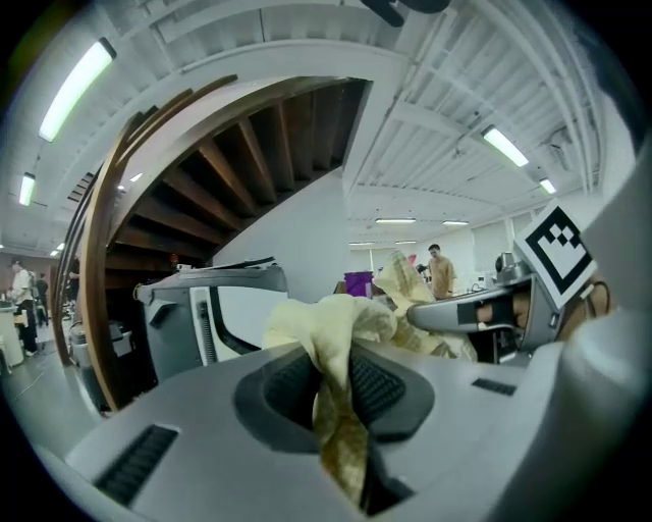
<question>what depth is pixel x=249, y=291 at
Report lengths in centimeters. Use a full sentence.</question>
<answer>The depth of pixel x=249, y=291 is 53.0 centimeters.</answer>
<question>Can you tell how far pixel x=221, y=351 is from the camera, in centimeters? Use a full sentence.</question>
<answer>Along the camera's viewing axis, pixel x=221, y=351 is 44.8 centimeters out.</answer>
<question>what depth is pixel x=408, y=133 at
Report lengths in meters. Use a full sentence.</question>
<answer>Measured from the camera, pixel x=408, y=133 is 1.375 meters away.</answer>
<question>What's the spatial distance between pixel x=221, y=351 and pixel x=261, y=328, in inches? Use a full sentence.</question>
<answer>Measured point to point, pixel x=221, y=351 and pixel x=261, y=328 are 6.8 inches apart.</answer>
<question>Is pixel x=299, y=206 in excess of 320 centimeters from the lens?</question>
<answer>No.</answer>
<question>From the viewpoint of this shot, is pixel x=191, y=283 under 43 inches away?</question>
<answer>Yes.</answer>
